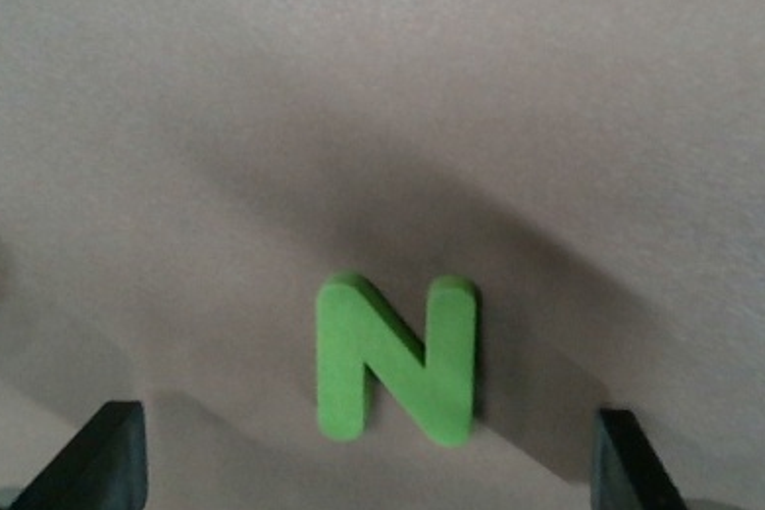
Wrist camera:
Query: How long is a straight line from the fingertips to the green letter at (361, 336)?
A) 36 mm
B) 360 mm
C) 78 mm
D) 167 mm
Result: A
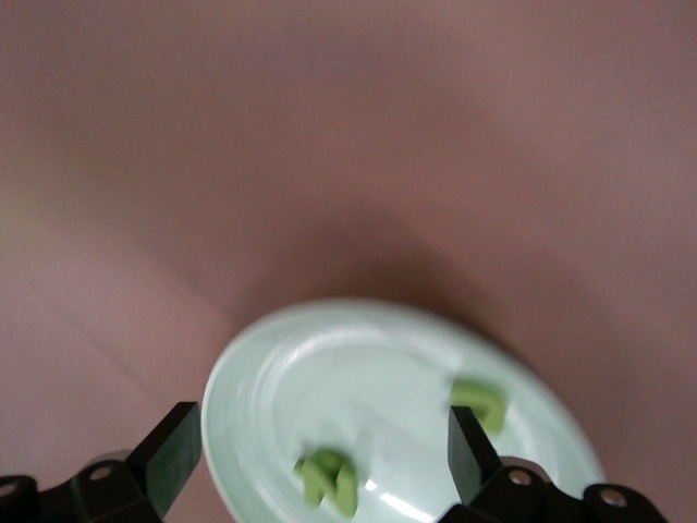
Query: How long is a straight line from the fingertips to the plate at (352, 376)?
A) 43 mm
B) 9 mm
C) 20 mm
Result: A
